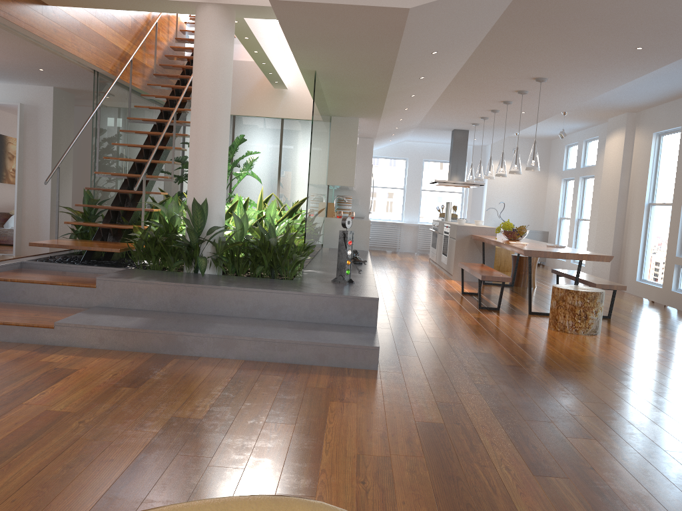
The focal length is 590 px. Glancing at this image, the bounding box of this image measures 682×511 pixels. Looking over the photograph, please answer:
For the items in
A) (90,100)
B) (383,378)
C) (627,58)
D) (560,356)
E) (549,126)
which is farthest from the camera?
(549,126)

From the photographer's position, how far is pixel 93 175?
657 cm

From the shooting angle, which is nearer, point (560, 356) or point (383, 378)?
point (383, 378)

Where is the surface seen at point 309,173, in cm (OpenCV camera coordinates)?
(-30, -79, 565)

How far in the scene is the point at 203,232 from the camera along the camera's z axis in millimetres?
4950

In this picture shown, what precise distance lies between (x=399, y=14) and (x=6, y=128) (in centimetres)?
652

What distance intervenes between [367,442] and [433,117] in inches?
306

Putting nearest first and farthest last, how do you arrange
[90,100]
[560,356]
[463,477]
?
[463,477]
[560,356]
[90,100]

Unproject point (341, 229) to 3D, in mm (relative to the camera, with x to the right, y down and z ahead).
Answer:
(5, -384, 8616)

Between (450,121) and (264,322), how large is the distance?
675 cm

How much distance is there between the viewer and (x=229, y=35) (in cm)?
488

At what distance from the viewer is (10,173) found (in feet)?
26.5

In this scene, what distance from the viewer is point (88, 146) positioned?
941 cm

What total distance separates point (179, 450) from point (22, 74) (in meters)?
6.62

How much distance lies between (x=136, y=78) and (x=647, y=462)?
6740 mm

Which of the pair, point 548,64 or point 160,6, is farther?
point 548,64

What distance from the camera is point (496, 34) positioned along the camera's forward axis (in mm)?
4907

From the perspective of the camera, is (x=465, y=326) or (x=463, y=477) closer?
(x=463, y=477)

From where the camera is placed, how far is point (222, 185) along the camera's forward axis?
501 centimetres

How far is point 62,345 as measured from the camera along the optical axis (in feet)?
12.5

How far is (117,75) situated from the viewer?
256 inches

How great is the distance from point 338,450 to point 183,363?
4.82ft

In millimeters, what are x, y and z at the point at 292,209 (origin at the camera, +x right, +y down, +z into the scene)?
(-484, -457, 5920)
